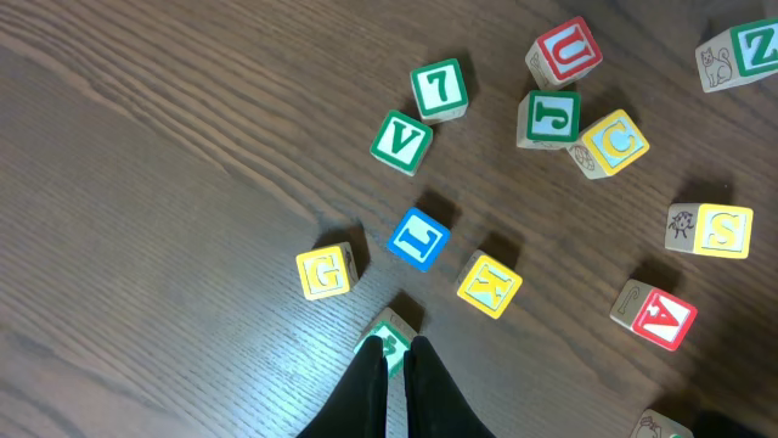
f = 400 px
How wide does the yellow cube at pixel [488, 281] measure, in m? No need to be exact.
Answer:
Roughly 0.03 metres.
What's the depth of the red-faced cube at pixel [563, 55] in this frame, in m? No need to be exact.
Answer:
Roughly 0.23 metres.
